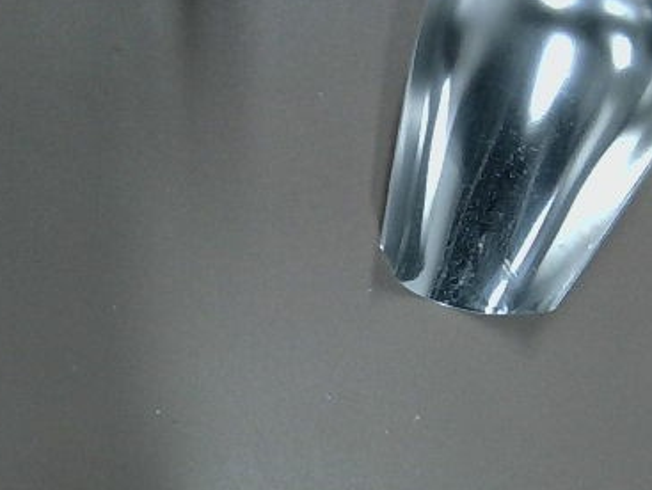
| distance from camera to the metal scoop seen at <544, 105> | 29 centimetres |
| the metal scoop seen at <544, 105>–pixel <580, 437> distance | 13 centimetres |
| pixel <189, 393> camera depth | 31 centimetres |
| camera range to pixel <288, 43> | 31 centimetres |
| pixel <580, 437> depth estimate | 33 centimetres |
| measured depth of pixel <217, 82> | 31 centimetres |
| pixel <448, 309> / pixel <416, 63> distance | 9 centimetres |
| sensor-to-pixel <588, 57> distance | 29 centimetres |
